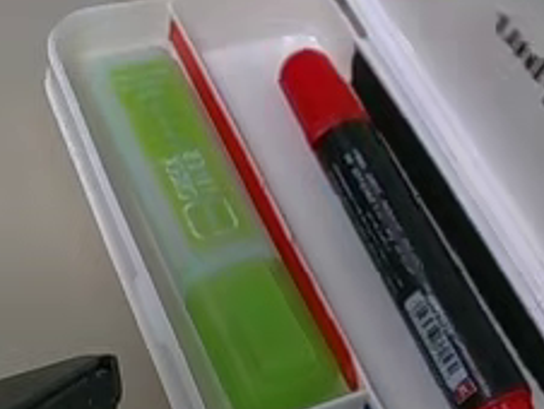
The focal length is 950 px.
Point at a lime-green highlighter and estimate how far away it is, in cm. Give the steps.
Location: (275, 369)
Opposite edges: (163, 256), (253, 211)
Apparent span = √((253 - 163)² + (256 - 211)²) = 101 px
True span ≈ 2.6 cm
Distance = focal length · true span / apparent span = 950 · 2.6 / 101 = 24.5 cm
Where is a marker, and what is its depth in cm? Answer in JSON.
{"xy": [472, 369], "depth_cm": 22.9}
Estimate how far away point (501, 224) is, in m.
0.26
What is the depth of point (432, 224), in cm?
25.2
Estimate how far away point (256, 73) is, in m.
0.29
